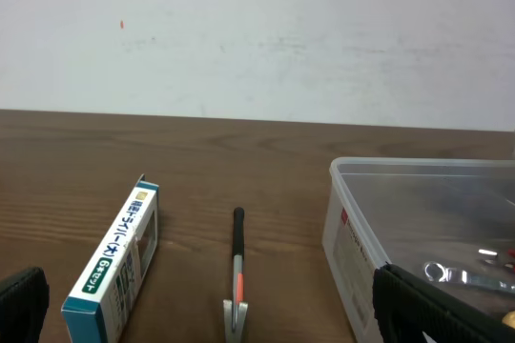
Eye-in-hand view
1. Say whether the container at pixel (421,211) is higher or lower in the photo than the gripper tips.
In the photo, the container at pixel (421,211) appears higher than the gripper tips.
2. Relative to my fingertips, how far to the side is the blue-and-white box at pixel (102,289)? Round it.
Should be 7 centimetres to the left.
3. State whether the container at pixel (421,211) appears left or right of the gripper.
The container at pixel (421,211)? right.
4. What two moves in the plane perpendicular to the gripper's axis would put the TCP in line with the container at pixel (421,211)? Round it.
It's 21 centimetres to the right and 11 centimetres down.
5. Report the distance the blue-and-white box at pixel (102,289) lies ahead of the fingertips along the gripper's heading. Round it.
Looks like 7 centimetres.
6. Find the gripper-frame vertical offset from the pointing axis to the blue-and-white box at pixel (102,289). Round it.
Move 8 centimetres down.
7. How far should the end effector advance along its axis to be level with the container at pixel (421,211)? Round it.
I'd say 20 centimetres.
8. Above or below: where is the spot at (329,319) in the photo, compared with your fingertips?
In the photo, the spot at (329,319) is below the fingertips.
